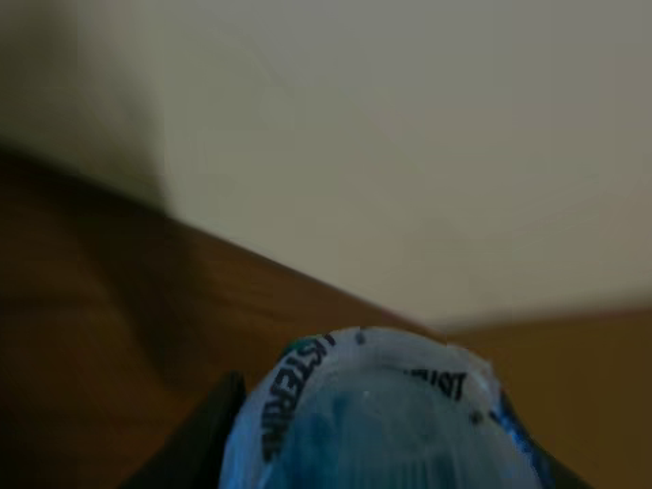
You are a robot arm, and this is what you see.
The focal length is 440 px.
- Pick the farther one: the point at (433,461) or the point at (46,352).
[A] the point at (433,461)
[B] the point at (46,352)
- B
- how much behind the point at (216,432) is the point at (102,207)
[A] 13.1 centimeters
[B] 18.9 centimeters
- B
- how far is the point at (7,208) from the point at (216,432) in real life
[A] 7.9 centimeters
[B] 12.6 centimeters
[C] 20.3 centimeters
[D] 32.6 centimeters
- C
